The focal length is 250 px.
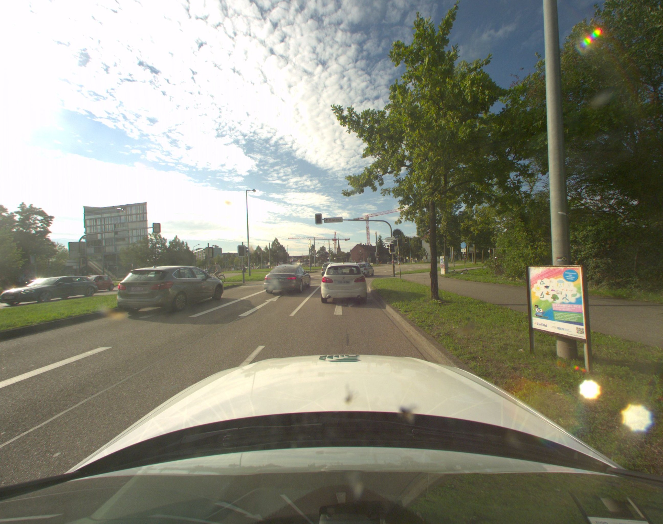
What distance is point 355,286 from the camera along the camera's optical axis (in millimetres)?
9027

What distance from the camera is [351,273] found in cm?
922

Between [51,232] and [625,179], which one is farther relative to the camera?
[51,232]

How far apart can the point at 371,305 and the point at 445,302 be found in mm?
2473

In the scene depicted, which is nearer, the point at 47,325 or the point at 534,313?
the point at 534,313

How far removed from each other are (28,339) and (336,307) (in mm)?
7440

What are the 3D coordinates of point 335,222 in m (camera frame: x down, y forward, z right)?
(-3.57, 23.73, -0.03)

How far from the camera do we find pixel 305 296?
11.8m

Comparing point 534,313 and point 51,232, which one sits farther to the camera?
point 51,232

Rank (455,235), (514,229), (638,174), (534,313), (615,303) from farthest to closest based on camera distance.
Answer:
(455,235) > (514,229) > (638,174) > (615,303) > (534,313)

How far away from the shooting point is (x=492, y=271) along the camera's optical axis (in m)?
17.2

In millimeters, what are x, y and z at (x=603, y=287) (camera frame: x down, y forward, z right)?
(808, 7547, 8118)

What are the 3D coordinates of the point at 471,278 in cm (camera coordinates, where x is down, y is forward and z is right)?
(106, 1476, 807)

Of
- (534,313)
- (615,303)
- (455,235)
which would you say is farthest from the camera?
(455,235)

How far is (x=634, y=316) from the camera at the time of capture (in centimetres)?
501

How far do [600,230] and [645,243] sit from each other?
4.18 feet

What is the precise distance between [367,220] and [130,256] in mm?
62202

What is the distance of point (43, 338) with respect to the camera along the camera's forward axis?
5.51 metres

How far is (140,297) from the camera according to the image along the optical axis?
297 inches

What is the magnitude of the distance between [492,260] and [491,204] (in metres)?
9.92

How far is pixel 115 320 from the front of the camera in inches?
281

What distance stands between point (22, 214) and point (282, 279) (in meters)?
67.7

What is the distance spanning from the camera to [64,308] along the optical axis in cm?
852
